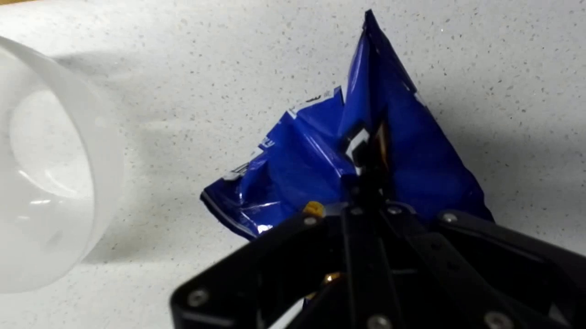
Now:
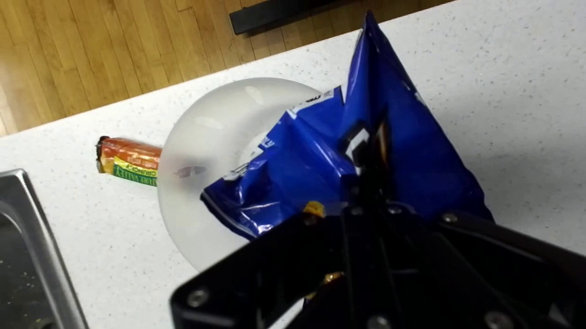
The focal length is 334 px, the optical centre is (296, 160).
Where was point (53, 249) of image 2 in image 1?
out of view
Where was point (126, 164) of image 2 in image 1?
out of view
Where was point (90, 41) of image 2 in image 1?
out of view
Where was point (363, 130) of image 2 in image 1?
moved
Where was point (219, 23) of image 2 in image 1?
out of view
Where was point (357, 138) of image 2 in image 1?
moved
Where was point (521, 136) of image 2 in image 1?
hidden
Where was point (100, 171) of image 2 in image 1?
out of view
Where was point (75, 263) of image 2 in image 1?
out of view
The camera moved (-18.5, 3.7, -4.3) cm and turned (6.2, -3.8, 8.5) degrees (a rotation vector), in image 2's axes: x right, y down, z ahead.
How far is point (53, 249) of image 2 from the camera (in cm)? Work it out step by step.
Same point in image 1: out of view, so can't triangulate
Depth by eye ~ 43.5 cm
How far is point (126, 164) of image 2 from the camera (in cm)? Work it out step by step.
Same point in image 1: out of view, so can't triangulate
Depth by eye ~ 37.2 cm
